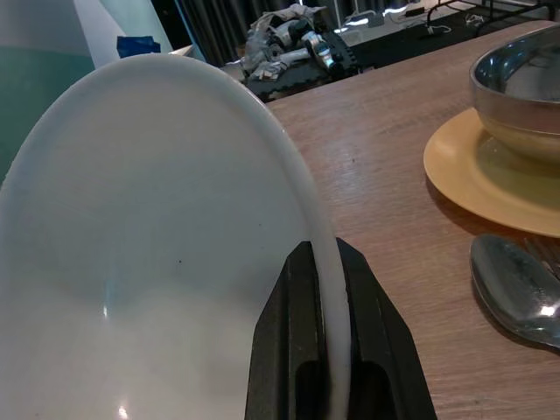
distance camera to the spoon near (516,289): 18.5 cm
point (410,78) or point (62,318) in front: Point (62,318)
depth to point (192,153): 12.4 cm
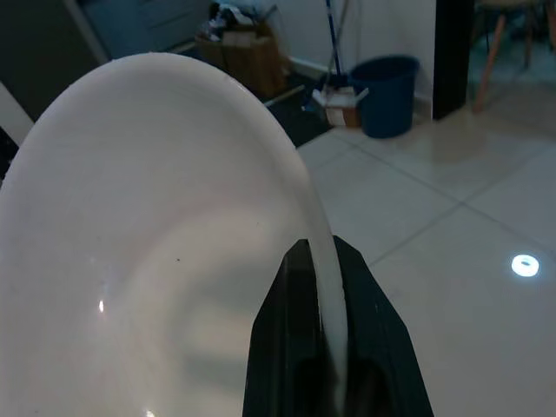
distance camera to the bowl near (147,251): 13.7 cm
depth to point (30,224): 13.0 cm
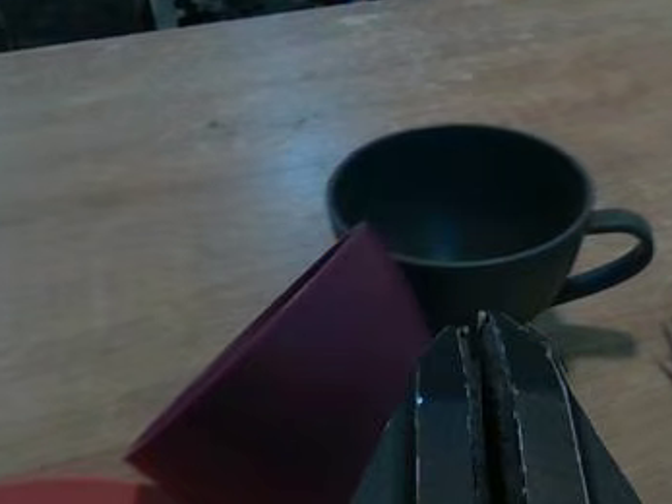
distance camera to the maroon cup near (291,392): 19.7 cm
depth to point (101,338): 34.5 cm
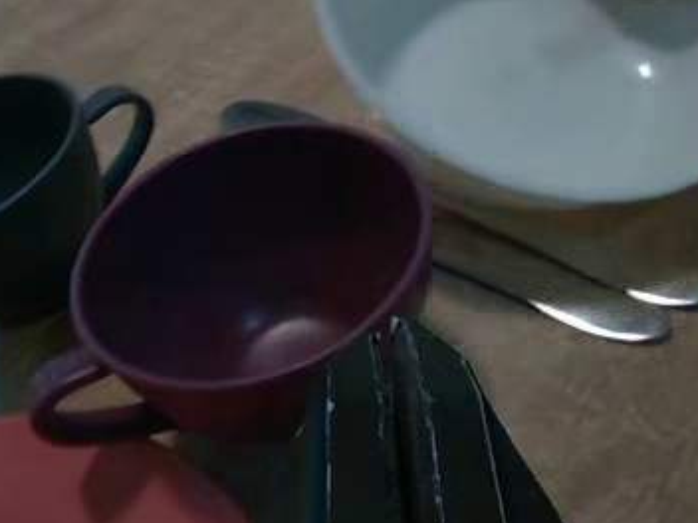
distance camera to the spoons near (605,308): 24.8 cm
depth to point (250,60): 39.5 cm
